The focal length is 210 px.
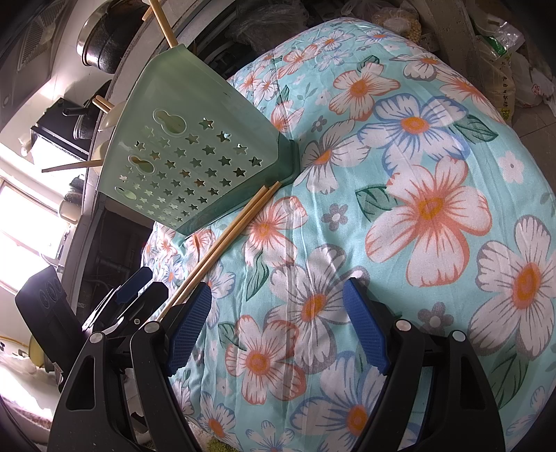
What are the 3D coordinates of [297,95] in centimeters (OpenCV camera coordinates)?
(2.4, -14.7, 20.2)

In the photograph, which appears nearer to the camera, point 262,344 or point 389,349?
point 389,349

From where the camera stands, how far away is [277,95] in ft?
0.756

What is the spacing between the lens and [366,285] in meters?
0.101

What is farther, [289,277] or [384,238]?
[289,277]

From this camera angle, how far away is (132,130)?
0.412ft

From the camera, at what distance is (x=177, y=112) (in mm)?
119

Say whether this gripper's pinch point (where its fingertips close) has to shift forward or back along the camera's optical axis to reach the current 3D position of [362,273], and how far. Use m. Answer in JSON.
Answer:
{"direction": "back", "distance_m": 0.024}

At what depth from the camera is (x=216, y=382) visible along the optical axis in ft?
0.461

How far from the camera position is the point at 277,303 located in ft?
0.449

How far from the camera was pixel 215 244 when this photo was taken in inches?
7.92

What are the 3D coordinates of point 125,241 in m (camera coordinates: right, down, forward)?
(-1.055, 0.083, 1.234)

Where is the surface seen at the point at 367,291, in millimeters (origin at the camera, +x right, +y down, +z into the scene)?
(47, 32, 99)

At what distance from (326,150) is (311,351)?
13.7cm

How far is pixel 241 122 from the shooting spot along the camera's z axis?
137mm

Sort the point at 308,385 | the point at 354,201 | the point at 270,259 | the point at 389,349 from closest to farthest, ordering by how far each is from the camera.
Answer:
the point at 389,349, the point at 308,385, the point at 354,201, the point at 270,259

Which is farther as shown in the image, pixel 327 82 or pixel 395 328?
pixel 327 82

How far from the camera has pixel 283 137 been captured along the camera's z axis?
18.6 cm

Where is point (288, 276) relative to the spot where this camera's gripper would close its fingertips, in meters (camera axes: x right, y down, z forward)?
(0.007, -0.005, 0.010)

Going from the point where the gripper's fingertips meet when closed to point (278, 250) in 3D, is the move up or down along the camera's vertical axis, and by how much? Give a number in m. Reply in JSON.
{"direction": "up", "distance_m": 0.022}

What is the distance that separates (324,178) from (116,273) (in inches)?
58.70

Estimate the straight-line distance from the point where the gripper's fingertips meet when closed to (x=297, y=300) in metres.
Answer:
0.015

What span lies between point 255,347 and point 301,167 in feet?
0.467

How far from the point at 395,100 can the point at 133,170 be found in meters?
0.227

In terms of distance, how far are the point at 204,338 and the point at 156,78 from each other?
0.211 metres

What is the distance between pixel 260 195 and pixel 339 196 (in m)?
0.072

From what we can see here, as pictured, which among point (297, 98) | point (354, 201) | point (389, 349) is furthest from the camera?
point (297, 98)
